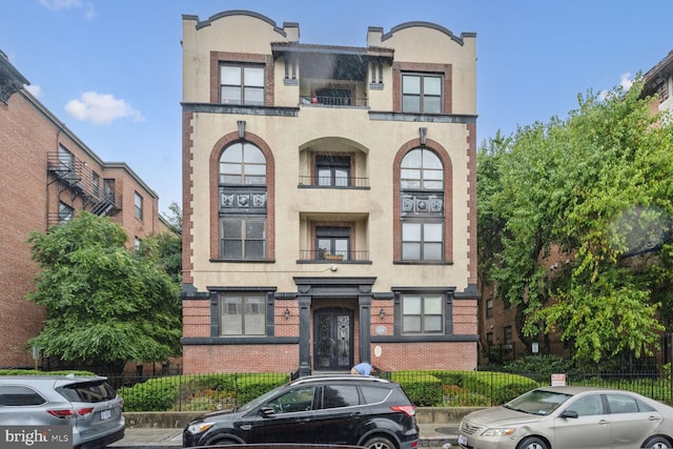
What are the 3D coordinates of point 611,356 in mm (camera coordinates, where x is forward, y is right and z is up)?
(20281, 10982, -5292)

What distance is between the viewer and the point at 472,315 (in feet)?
67.2

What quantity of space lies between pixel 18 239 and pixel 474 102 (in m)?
20.9

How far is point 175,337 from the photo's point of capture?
73.7ft

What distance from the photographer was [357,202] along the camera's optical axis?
20.4 meters

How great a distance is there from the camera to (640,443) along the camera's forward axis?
9836 millimetres

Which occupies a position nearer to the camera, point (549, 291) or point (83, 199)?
point (549, 291)

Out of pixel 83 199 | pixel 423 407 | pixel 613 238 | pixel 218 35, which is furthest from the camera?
pixel 83 199

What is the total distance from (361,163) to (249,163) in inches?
185

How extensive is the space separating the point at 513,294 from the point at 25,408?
1938 cm

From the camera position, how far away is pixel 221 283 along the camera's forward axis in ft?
64.5

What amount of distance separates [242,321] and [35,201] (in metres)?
12.3

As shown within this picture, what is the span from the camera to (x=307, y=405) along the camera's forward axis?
9.26 meters

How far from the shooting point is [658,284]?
20.1 meters

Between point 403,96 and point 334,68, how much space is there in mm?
3166

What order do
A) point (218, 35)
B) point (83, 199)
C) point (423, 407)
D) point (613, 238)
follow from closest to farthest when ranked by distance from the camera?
point (423, 407) → point (613, 238) → point (218, 35) → point (83, 199)

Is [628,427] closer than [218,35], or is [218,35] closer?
[628,427]

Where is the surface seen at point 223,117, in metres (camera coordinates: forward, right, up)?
(20.31, -4.52, 4.29)

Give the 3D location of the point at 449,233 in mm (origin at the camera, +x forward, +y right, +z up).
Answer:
(20750, 4619, -387)

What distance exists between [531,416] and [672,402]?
8.17m

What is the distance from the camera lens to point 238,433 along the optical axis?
29.2 feet

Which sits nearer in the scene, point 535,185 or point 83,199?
point 535,185

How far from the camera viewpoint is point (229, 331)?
64.4 feet
